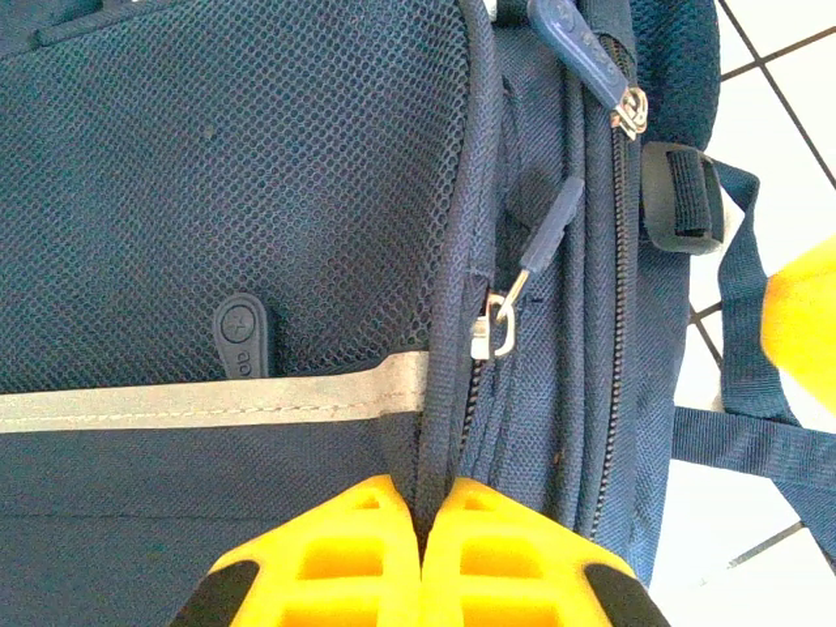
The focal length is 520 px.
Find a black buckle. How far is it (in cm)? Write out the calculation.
Pixel: (681, 182)
Opposite edges: (683, 145), (683, 251)
Size in the image = 251 - 145 = 106 px
Real size ≈ 3.4 cm
Depth = focal length · real size / size in the image = 520 · 3.4 / 106 = 16.7 cm
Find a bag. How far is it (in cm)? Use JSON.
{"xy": [289, 190], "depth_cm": 12.1}
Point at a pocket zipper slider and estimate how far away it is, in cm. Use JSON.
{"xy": [598, 77], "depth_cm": 11.9}
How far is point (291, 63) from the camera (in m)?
0.122
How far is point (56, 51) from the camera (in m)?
0.138
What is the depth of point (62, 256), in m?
0.139
